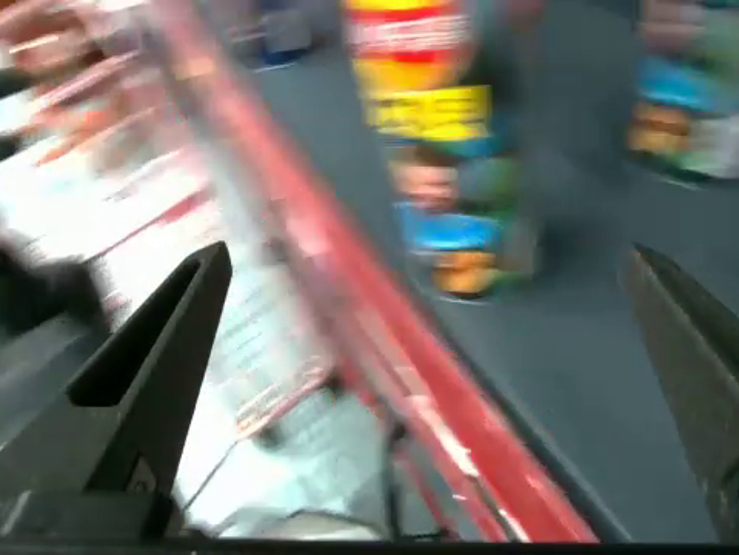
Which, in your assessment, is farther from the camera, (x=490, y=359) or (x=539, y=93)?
(x=539, y=93)

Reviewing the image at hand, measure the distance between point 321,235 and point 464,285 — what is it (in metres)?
0.148

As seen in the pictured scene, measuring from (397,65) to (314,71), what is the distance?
34.6 cm

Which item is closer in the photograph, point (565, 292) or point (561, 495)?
point (561, 495)

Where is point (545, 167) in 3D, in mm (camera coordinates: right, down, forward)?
(118, -74, 335)

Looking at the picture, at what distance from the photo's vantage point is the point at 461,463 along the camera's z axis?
0.812ft

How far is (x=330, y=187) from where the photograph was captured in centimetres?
36.4

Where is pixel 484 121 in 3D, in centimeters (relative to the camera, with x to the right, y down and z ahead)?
(3.9, -5.3, 17.1)

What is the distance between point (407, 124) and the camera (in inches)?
6.82

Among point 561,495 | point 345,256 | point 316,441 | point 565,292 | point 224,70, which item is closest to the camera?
point 561,495

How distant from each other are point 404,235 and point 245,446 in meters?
1.194

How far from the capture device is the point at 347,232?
337 millimetres

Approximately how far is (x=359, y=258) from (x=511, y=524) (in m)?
0.176

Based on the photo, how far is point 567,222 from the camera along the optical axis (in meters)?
0.297

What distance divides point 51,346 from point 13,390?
0.051 m

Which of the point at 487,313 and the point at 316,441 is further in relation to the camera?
the point at 316,441

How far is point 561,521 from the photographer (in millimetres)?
204

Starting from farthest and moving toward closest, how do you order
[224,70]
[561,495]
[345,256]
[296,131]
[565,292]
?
1. [224,70]
2. [296,131]
3. [345,256]
4. [565,292]
5. [561,495]

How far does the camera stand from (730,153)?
261 mm

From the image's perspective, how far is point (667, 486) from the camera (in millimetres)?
200

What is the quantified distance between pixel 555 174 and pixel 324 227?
162mm

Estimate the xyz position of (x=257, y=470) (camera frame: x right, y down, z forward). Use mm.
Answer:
(-293, 503, 1311)

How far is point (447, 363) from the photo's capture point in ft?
0.872
